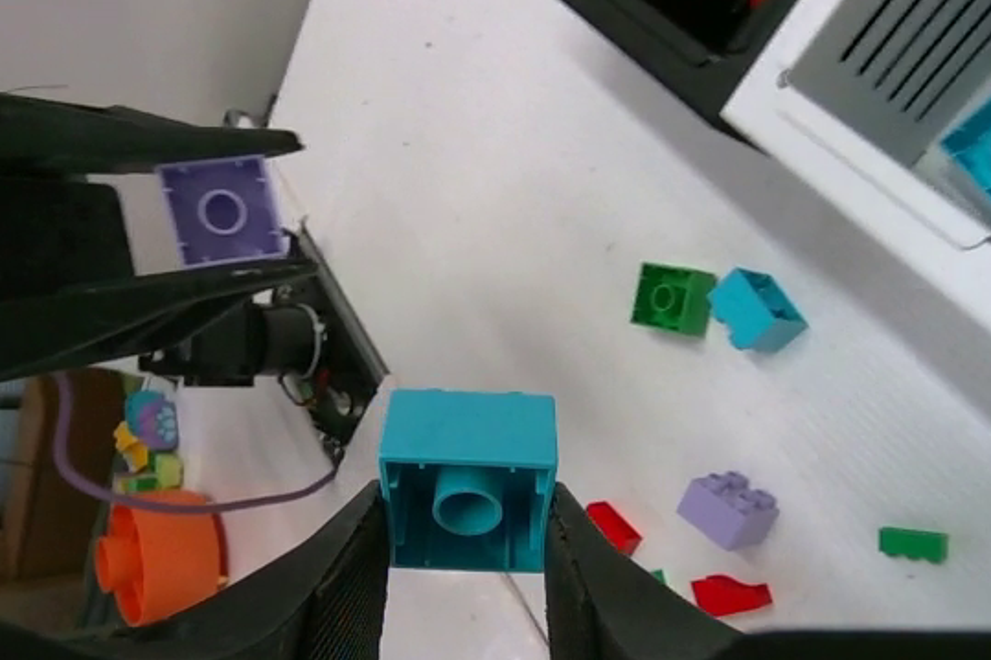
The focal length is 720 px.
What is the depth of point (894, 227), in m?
0.177
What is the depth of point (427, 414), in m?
0.134
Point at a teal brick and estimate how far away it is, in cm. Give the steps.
Position in the image: (467, 464)
Edge pixels: (379, 477), (553, 484)
Size in pixels = √((553 - 379)² + (484 - 477)²) = 174 px
Real size ≈ 3.2 cm
Distance from the camera = focal length · real size / size in pixels = 720 · 3.2 / 174 = 13.2 cm
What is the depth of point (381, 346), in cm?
58.3
